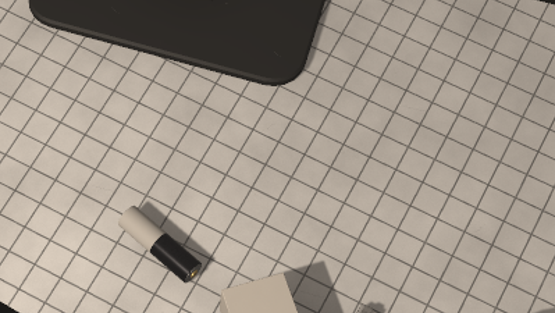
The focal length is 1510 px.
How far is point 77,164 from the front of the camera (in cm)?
109.9

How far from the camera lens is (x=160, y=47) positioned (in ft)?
3.728

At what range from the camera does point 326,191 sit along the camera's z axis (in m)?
1.102

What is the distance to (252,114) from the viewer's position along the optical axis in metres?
1.127

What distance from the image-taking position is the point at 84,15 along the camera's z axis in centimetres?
114.5

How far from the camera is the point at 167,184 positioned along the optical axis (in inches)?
43.17

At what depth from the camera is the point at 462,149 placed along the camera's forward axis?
44.29 inches
